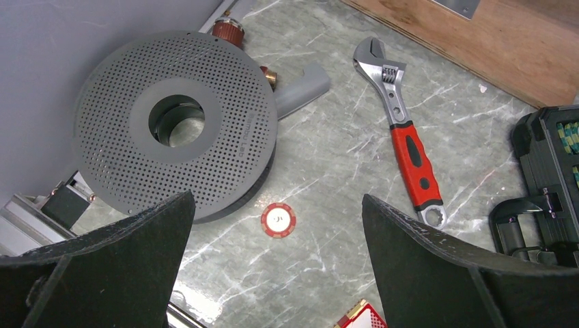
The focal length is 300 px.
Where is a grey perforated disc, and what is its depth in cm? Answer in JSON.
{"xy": [186, 64], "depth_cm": 30.2}
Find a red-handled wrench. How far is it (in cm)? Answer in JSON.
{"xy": [382, 72], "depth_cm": 37.4}
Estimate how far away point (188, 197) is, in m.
0.14
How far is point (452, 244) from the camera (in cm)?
8.4
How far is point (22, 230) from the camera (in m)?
0.32
